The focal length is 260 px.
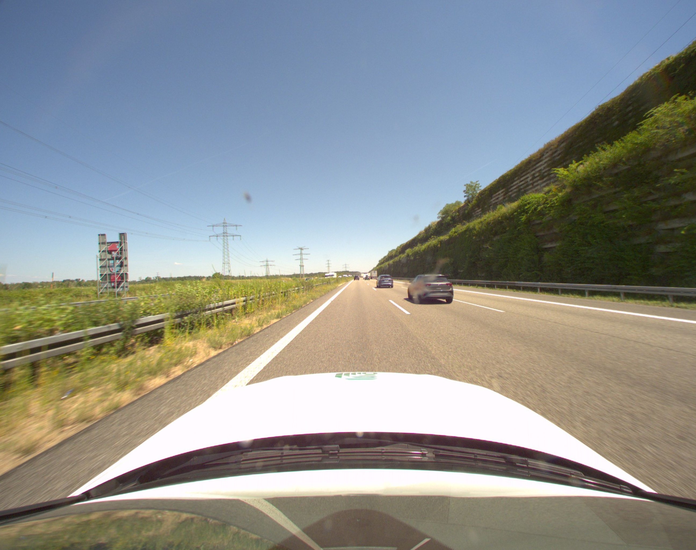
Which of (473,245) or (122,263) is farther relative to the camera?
(473,245)

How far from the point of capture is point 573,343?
547 centimetres

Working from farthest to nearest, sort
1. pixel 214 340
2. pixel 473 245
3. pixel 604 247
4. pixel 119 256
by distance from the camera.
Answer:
pixel 473 245 → pixel 119 256 → pixel 604 247 → pixel 214 340

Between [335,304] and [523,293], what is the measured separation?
13.6 m

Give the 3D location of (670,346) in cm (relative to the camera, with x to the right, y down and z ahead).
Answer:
(619, 141, 508)

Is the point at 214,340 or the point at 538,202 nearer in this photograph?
the point at 214,340

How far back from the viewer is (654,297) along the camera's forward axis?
1319 centimetres

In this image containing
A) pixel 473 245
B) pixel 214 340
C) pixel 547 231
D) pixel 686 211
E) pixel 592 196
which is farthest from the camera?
pixel 473 245

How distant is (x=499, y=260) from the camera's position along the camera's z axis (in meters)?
29.6

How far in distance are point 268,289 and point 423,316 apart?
7495 mm

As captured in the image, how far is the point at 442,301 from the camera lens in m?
14.1

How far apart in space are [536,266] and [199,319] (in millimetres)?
25828

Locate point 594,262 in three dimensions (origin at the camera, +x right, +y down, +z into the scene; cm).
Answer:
(1618, -75, 1746)

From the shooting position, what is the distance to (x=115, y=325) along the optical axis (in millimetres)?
4813

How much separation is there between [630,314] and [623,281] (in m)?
9.38

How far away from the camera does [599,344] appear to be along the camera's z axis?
210 inches

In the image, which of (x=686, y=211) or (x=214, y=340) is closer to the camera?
(x=214, y=340)

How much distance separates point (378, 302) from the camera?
1464 centimetres

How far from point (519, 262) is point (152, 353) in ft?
96.0

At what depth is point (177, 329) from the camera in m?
6.76

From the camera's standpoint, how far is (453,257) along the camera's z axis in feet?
141

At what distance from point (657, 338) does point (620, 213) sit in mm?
15143

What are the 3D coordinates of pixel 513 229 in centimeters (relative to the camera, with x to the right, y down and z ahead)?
(1692, -455, 2742)
